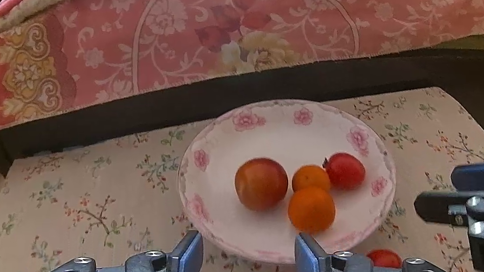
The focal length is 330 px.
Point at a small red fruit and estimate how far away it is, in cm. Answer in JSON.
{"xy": [346, 170], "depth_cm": 26.3}
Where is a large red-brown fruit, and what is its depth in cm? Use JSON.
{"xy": [261, 183], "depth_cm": 25.1}
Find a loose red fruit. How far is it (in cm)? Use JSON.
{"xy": [383, 258], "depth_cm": 21.1}
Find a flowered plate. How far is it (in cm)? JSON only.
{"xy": [357, 135], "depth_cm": 29.7}
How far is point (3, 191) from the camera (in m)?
0.305
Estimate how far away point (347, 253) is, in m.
0.109
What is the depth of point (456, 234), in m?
0.237
